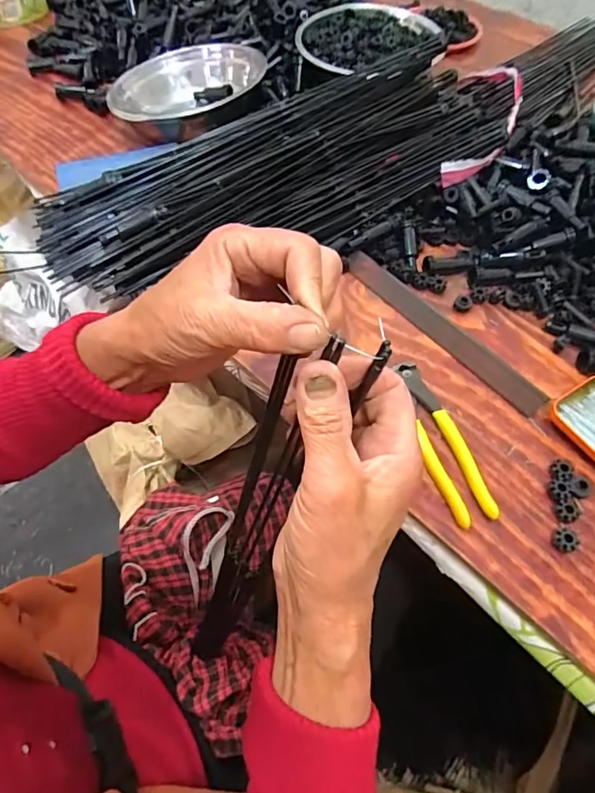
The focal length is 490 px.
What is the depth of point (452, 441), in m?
0.45
